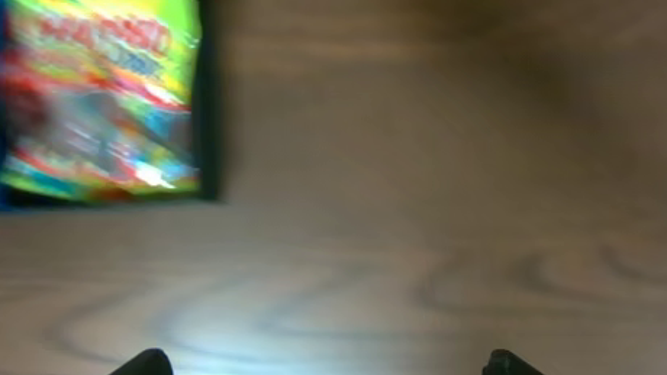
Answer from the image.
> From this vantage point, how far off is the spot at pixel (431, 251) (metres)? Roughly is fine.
about 0.42 m
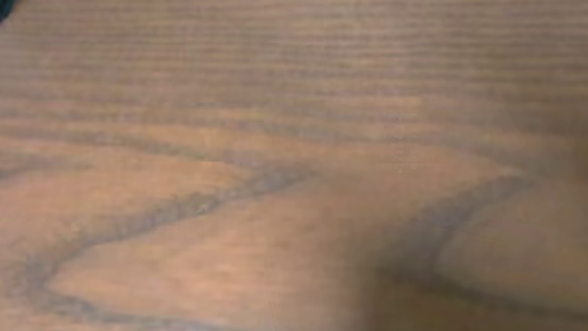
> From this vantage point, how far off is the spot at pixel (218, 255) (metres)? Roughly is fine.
about 0.22 m
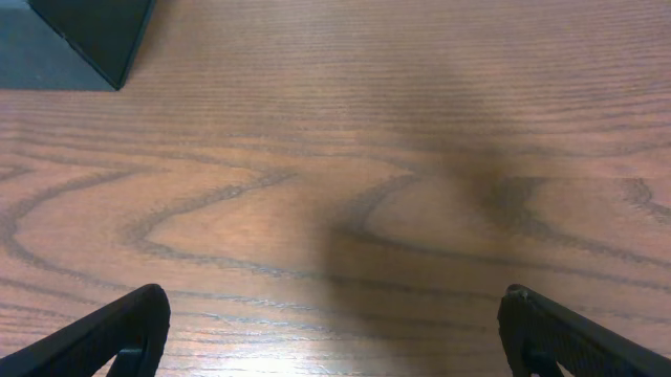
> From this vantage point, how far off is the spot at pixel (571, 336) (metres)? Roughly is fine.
about 0.07 m
